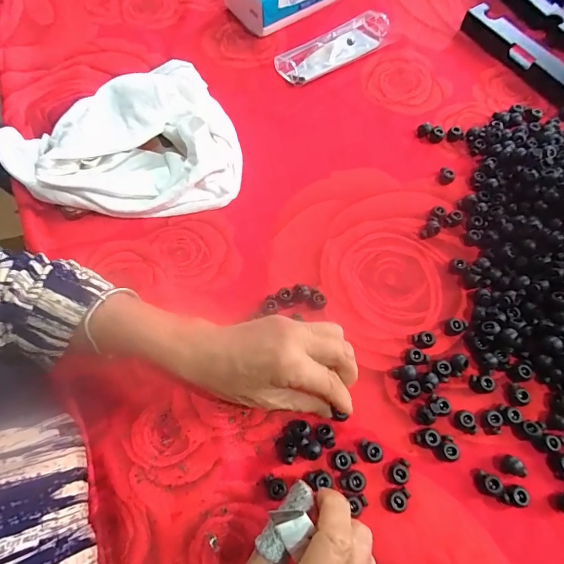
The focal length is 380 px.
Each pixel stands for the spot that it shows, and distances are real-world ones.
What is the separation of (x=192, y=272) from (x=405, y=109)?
317mm

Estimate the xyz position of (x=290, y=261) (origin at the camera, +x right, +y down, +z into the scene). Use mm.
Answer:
(8, -19, 377)

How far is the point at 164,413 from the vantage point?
0.320 metres

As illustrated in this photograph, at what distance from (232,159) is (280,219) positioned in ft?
0.253

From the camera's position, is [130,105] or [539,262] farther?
[130,105]

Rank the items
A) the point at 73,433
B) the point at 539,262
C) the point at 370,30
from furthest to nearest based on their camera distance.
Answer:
the point at 370,30 > the point at 539,262 > the point at 73,433

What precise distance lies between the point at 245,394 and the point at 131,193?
23.6 cm

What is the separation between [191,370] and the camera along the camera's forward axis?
277mm

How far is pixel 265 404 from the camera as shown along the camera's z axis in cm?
28.2

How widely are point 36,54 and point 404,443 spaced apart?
2.029 feet

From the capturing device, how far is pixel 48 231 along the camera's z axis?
39.5cm

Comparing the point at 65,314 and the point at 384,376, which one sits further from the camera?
the point at 384,376

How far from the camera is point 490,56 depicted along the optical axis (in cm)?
49.7

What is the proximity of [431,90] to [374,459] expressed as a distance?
1.393ft

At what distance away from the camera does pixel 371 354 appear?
346 mm

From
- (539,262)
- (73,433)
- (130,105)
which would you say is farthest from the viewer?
(130,105)

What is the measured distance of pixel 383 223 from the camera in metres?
0.396

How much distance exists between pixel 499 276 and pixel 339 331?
176 mm

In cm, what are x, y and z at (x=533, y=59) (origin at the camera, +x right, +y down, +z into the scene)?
(30.8, -27.2, 47.1)

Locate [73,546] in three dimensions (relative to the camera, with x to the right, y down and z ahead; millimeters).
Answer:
(-126, 160, 232)

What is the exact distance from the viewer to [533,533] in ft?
0.920

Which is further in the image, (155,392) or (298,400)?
(155,392)

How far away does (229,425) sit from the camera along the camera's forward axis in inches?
12.52
